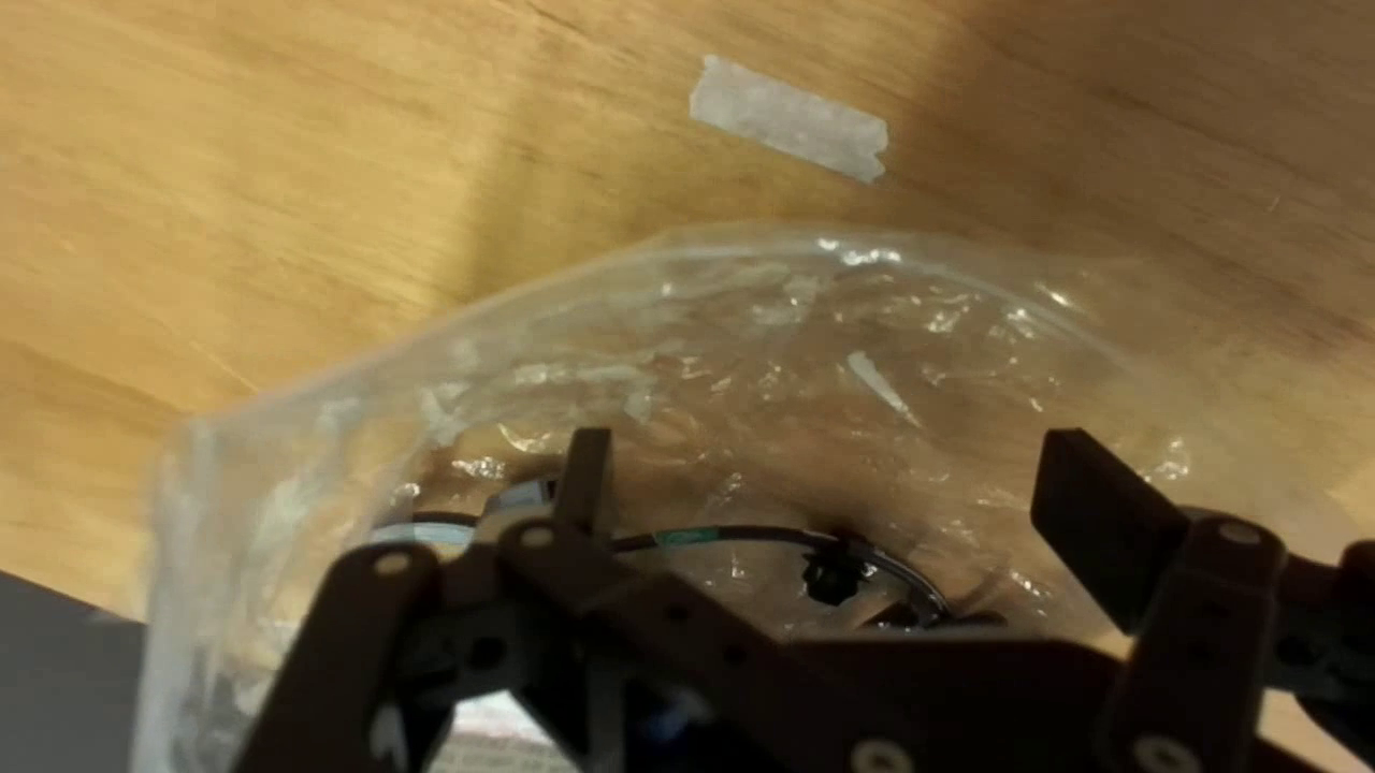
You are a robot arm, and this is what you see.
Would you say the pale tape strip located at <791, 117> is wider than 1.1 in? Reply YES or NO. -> NO
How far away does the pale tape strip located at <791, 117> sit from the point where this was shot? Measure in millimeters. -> approx. 160 mm
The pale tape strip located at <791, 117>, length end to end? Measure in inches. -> approx. 1.6 in
